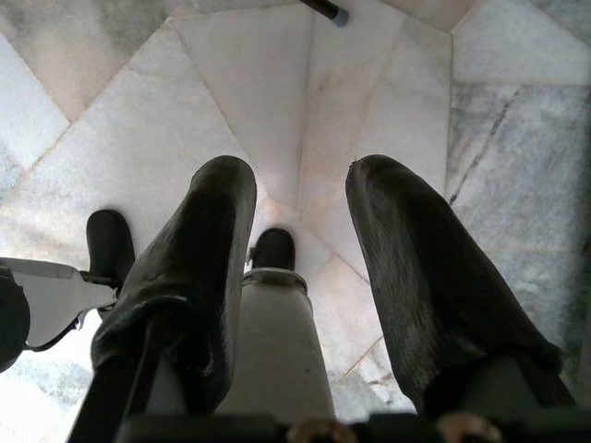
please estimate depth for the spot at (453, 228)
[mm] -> about 69 millimetres
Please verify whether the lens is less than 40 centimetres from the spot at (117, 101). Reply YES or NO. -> NO
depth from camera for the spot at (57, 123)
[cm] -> about 63.0 centimetres
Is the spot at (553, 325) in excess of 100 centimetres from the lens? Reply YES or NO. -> NO
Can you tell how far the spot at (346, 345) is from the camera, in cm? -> about 65.5 centimetres
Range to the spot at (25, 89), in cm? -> about 62.7 centimetres
